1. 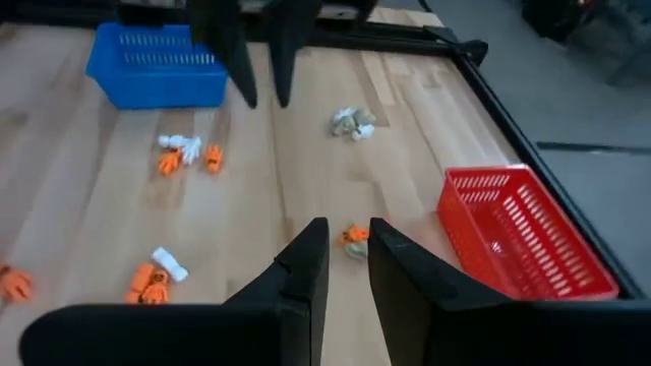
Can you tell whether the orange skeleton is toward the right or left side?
Left.
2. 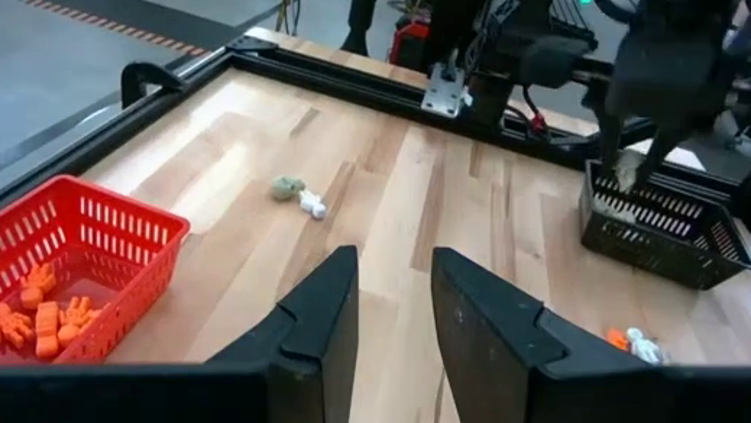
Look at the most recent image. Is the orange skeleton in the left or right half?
Left.
